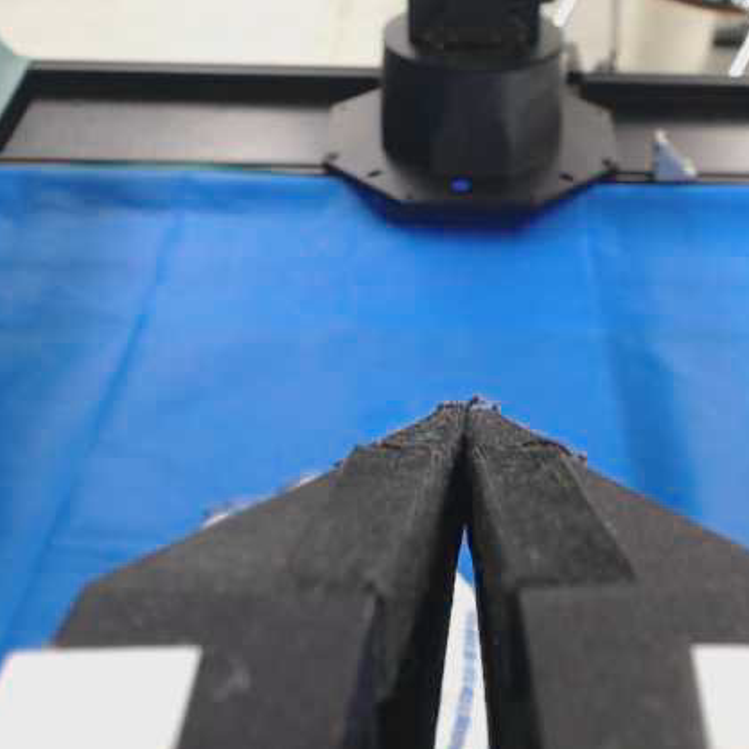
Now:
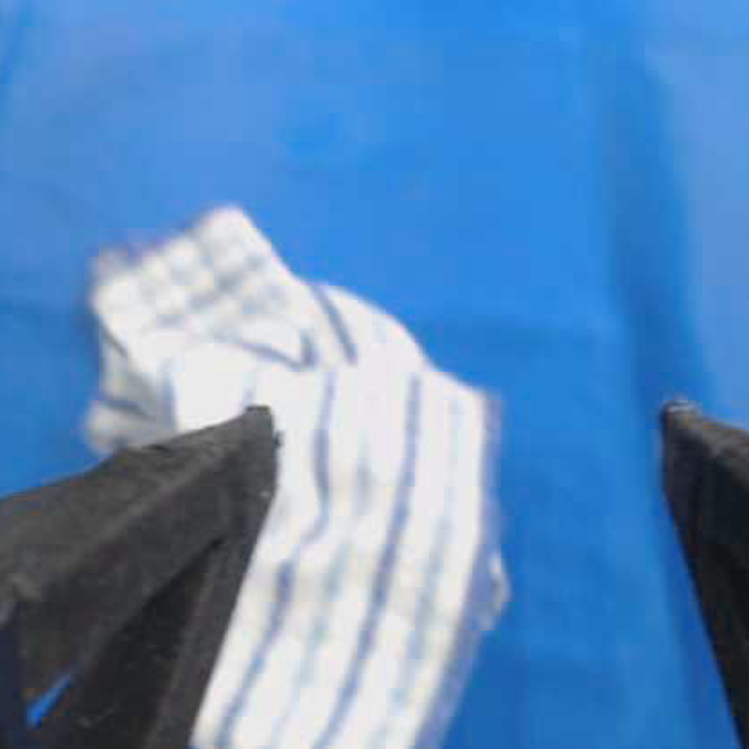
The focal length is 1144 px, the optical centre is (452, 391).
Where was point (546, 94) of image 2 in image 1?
[575, 380]
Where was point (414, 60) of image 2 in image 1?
[463, 353]
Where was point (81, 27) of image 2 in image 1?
[187, 330]
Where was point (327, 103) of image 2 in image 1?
[391, 389]
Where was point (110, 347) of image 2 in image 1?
hidden
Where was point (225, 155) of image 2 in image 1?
[306, 431]
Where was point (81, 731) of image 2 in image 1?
on the gripper
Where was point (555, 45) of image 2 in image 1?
[581, 341]
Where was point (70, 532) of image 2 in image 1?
on the gripper
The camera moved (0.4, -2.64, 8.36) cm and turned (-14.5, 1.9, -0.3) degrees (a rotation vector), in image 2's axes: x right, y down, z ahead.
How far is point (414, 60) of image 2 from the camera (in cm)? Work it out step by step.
Same point in image 1: (463, 353)
Lens distortion: small
With the camera's turn undone = (463, 353) rotated by (14.5, -1.9, 0.3) degrees = (426, 54)
Shift in x = 426 − 414 = 12 px
Pixels from centre = 426 − 452 = -26 px
Depth = (focal length × move right − pixels from centre × move ahead) / shift = (1144 × 0.4 − (-26) × 8.36) / 12 = (457.6 − (-217.36)) / 12 = 674.96 / 12 = 56.2 cm
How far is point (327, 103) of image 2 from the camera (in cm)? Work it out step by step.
Same point in image 1: (391, 389)
Lens distortion: small
With the camera's turn undone = (391, 389) rotated by (14.5, -1.9, 0.3) degrees = (351, 92)
Shift in x = 351 − 327 = 24 px
Pixels from centre = 351 − 452 = -101 px
Depth = (focal length × move right − pixels from centre × move ahead) / shift = (1144 × 0.4 − (-101) × 8.36) / 24 = (457.6 − (-844.36)) / 24 = 1301.96 / 24 = 54.2 cm
